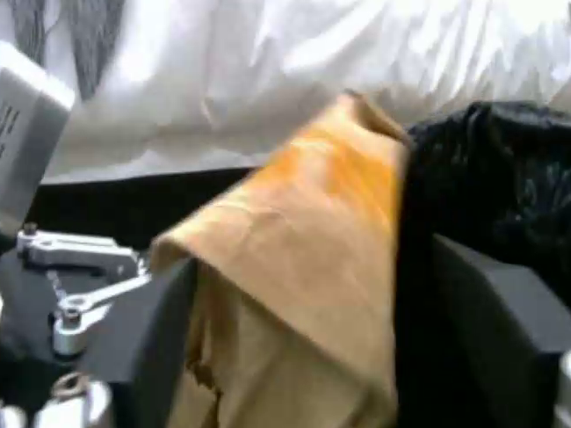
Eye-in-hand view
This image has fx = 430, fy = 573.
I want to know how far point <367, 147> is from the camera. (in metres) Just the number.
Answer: 0.13
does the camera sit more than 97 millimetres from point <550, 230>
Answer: yes
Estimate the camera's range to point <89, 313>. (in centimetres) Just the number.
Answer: 16
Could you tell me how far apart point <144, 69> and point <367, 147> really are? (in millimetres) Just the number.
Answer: 386
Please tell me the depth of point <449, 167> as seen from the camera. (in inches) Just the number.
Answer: 6
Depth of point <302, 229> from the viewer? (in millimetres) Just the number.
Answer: 110
